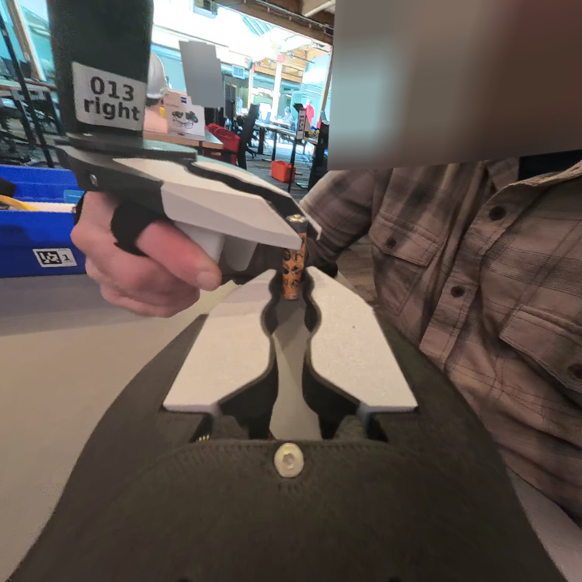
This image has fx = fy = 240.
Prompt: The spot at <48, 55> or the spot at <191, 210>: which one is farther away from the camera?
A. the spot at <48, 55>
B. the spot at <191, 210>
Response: A. the spot at <48, 55>

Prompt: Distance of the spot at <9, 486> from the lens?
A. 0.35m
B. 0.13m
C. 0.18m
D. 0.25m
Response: C. 0.18m

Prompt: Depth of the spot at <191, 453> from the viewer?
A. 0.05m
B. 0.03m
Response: A. 0.05m

